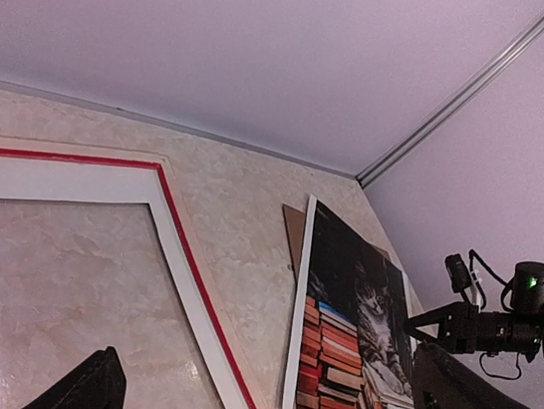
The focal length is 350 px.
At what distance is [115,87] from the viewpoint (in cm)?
43.2

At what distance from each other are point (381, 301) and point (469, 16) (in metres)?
0.57

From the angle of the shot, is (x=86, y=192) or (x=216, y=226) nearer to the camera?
(x=86, y=192)

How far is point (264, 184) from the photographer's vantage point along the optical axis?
0.57 metres

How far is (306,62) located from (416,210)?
488 millimetres

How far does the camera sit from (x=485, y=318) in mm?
397

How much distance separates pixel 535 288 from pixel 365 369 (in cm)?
26.3

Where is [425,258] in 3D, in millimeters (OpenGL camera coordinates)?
(372, -132, -790)

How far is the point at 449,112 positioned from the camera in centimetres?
76.0

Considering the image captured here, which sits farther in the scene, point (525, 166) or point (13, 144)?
point (525, 166)

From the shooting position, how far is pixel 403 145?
839 millimetres

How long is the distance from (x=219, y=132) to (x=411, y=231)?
1.740ft

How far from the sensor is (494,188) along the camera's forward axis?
685 millimetres

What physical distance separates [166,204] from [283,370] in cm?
23.6

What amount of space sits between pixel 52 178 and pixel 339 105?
19.95 inches

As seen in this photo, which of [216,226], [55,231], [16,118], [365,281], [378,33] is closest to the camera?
[55,231]

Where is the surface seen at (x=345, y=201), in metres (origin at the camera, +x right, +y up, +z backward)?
(0.157, 0.007, -0.745)

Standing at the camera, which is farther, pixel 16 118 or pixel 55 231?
pixel 16 118

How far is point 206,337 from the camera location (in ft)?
1.09

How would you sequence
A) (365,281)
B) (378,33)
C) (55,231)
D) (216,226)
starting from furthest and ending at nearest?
(365,281)
(378,33)
(216,226)
(55,231)

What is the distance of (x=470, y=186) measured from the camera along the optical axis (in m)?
0.73

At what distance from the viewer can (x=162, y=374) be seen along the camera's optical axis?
0.920 ft

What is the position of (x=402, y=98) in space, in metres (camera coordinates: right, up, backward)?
(0.276, 0.222, -0.688)
